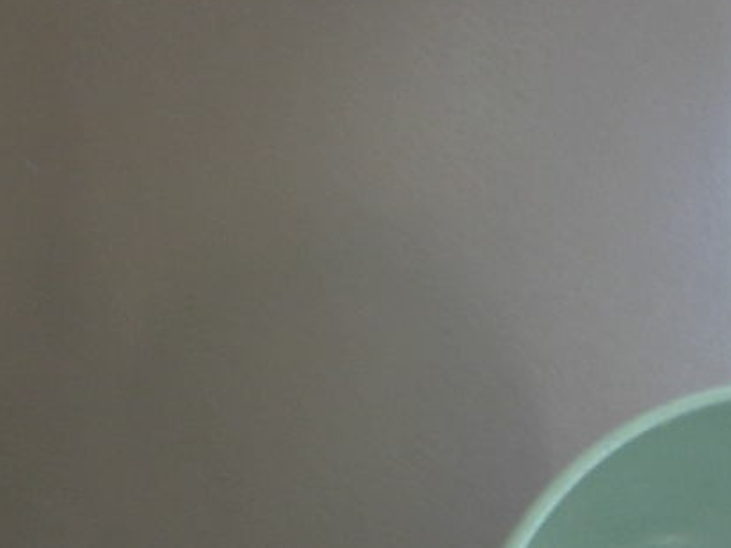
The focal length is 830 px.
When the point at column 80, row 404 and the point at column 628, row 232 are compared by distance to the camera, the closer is the point at column 80, row 404.
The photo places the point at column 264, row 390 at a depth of 23.9 centimeters.
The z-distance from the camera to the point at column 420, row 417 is 25.3 centimeters.
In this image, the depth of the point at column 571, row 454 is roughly 26.6 centimeters.
